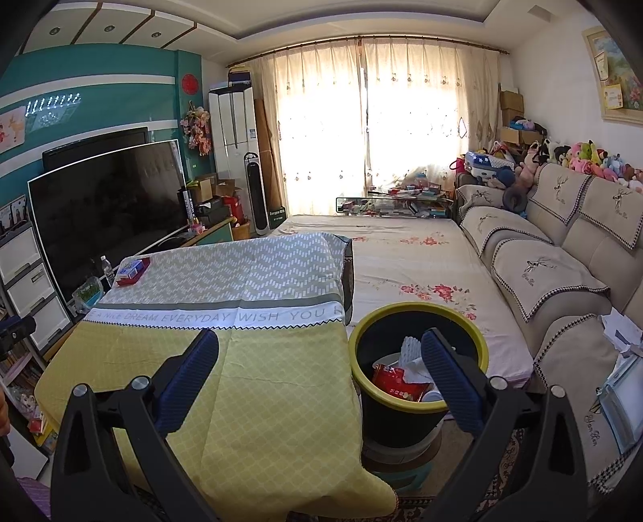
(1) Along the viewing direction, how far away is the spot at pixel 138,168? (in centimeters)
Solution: 146.9 centimeters
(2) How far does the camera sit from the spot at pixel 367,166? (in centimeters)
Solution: 267.0 centimeters
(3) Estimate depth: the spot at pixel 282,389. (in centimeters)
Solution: 26.1 centimeters
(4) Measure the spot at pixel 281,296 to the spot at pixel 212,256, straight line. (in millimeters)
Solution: 264 millimeters
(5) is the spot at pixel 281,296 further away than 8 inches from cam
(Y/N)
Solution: Y
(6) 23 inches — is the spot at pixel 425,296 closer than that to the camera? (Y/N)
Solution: N
